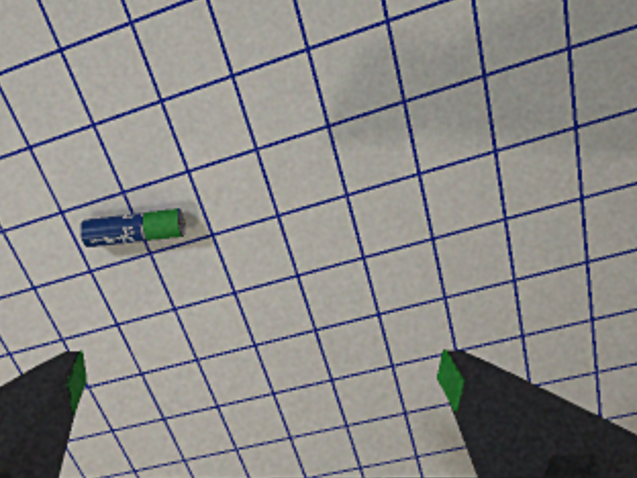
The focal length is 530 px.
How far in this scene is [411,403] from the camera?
0.32m

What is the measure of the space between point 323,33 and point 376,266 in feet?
0.38

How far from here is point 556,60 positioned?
9.77 inches

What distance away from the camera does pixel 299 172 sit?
10.11 inches

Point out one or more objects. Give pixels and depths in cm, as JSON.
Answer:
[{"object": "battery", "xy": [133, 227], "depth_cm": 24.6}]

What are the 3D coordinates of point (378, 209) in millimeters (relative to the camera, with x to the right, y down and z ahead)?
(28, -14, 268)

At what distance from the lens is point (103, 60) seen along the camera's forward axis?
0.23 meters

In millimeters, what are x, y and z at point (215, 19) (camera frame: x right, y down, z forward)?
(-46, -95, 228)

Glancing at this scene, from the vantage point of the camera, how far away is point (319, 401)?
31.0cm

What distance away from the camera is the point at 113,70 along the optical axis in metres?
0.23

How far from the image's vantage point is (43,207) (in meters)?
0.25

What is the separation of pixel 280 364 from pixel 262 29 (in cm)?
17.7

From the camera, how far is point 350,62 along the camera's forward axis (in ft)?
0.79

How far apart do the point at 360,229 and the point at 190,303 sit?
0.323 ft
